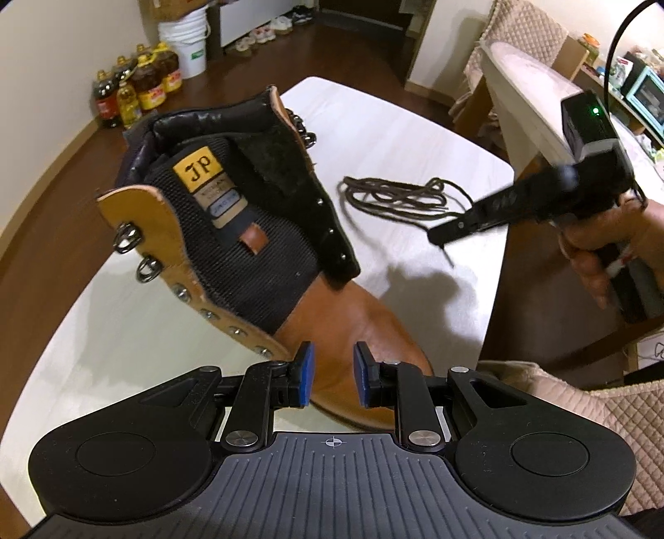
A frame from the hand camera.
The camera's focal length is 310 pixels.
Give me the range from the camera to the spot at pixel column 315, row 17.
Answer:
It's roughly 2369 millimeters from the lens.
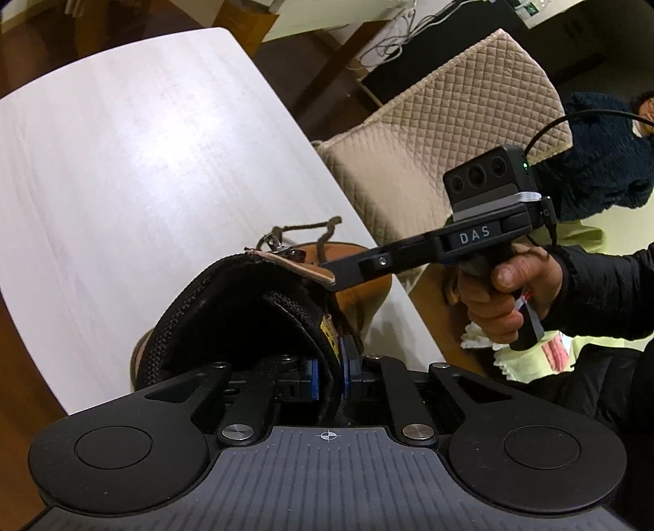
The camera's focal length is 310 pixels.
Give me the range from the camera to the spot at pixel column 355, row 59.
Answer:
It's roughly 1316 millimeters from the lens.
